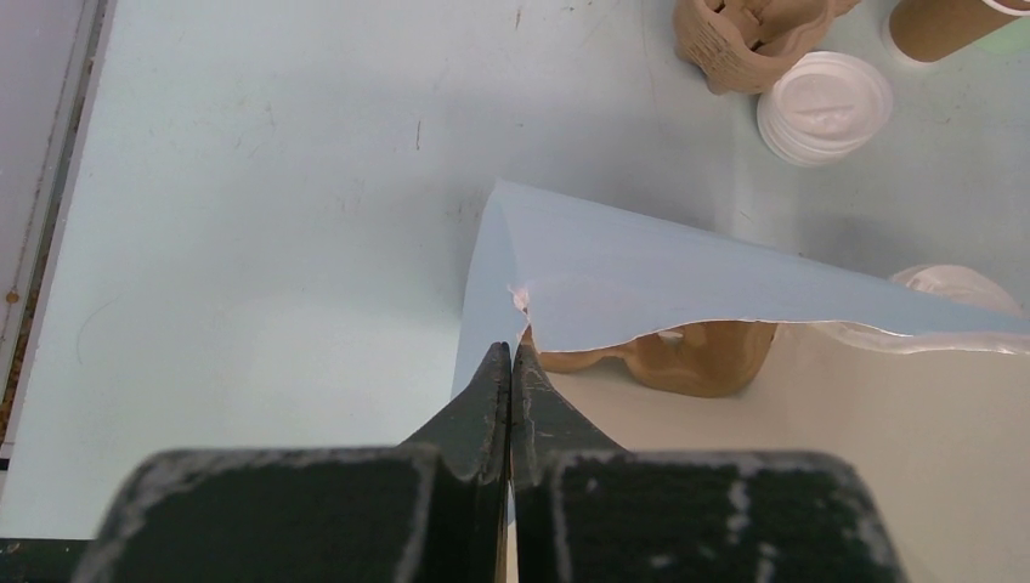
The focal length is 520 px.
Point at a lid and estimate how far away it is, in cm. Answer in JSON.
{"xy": [831, 96], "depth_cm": 43.8}
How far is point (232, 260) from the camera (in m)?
0.387
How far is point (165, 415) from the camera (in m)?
0.364
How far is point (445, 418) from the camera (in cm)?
9.1
